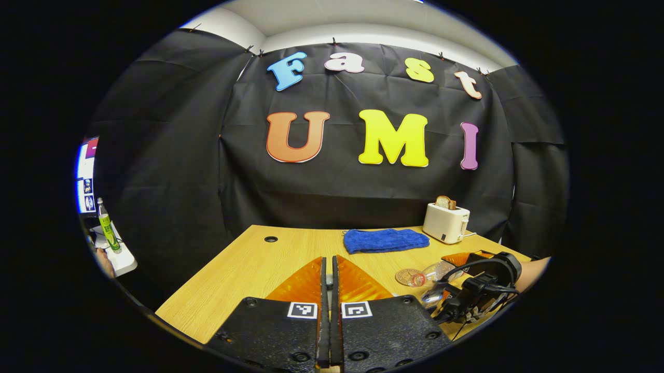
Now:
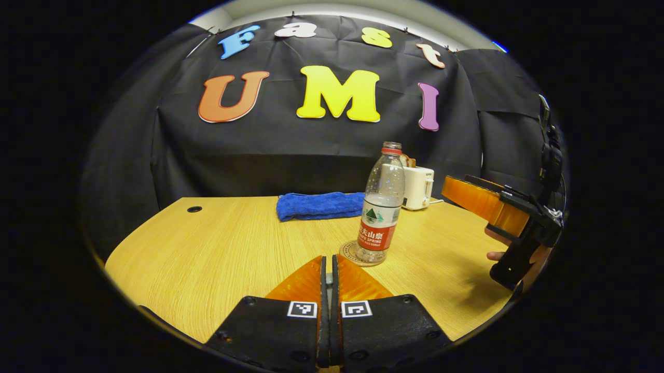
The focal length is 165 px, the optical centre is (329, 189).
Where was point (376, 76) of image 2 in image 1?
[425, 120]
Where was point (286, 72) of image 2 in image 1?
[345, 115]
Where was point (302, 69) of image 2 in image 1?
[360, 113]
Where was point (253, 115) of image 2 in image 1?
[321, 158]
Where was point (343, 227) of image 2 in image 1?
[397, 259]
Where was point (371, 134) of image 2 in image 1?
[420, 178]
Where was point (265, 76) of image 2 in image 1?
[327, 118]
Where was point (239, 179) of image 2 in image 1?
[308, 214]
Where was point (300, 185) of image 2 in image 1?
[360, 221]
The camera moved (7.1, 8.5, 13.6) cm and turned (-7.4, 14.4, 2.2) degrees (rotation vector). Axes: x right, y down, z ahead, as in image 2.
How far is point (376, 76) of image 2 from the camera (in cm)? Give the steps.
In image 1: (425, 120)
Lens distortion: too large to triangulate
Depth ~ 56.2 cm
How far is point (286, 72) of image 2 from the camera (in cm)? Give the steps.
In image 1: (345, 115)
Lens distortion: too large to triangulate
Depth ~ 51.8 cm
